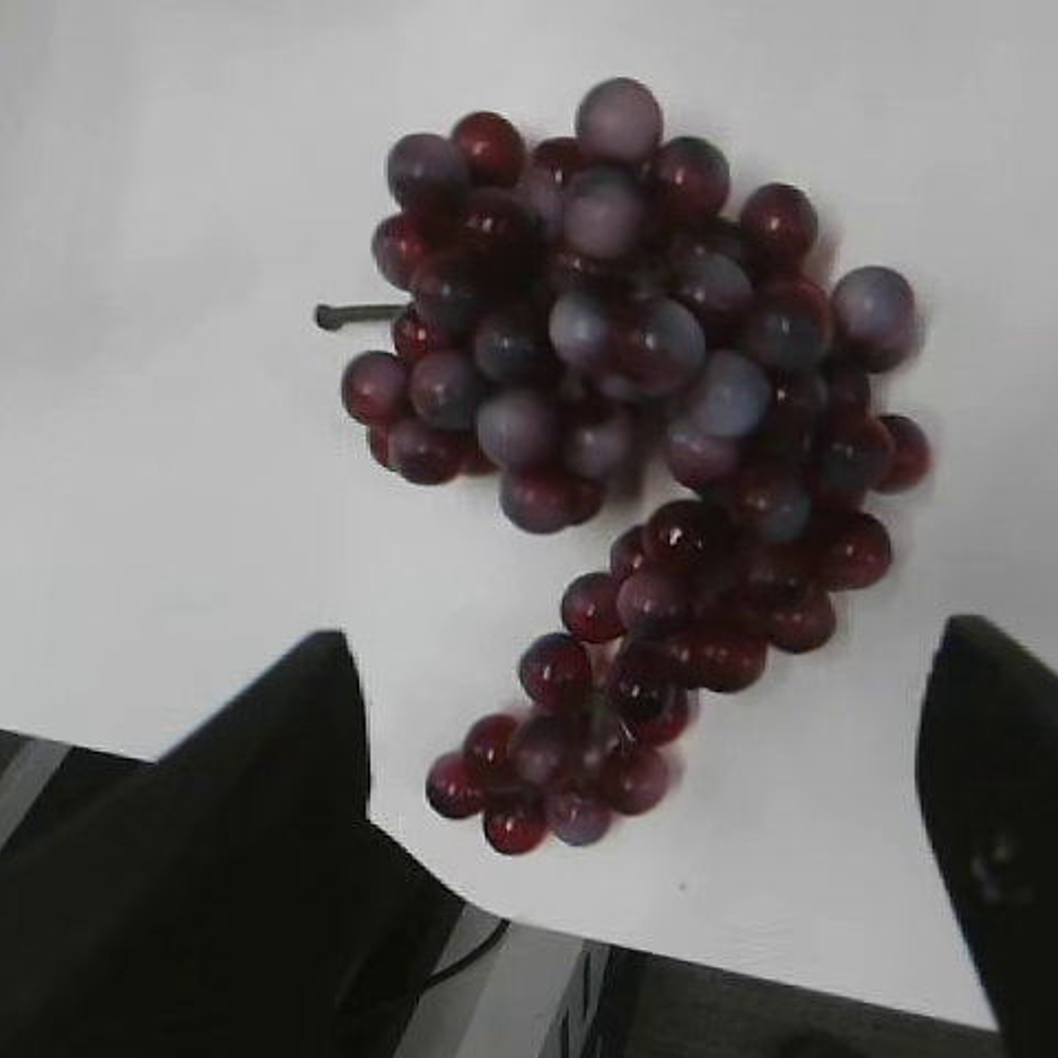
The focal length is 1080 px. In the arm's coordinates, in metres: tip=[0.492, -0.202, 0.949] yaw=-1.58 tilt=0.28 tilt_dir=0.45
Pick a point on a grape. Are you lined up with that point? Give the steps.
Grape: pixel (633, 355)
Spot straight below the gripper: (706, 503)
Error right in the picture ≈ -0.014 m
Error up in the picture ≈ 0.035 m
Picture right, in the arm's axes = (cos(yaw), sin(yaw)) = (cos(-1.58), sin(-1.58)) = (-0.009, -1.000)
Picture up, in the arm's axes = (-sin(yaw), cos(yaw)) = (1.000, -0.009)
Move = error right × picture right + error up × picture up = -0.014 × (-0.009, -1.000) + 0.035 × (1.000, -0.009) = (0.035, 0.014) m
Goal = tip + move = (0.492, -0.202) + (0.035, 0.014) = (0.527, -0.188) m
Distance to move = √(0.035² + 0.014²) = 0.038 m
Lined up (within 0.02 m)? 0.038 ≥ 0.02, so no
